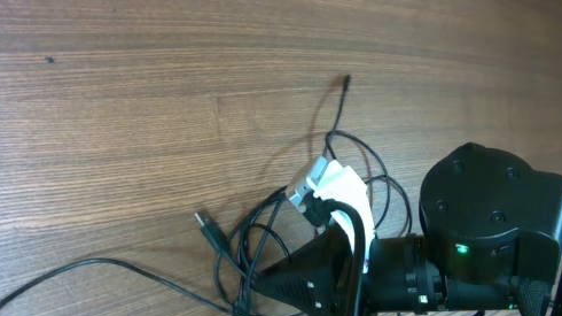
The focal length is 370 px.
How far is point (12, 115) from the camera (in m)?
0.268
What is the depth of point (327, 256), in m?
0.267
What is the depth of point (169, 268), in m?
0.316
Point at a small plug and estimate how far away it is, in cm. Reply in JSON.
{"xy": [215, 236], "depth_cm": 33.6}
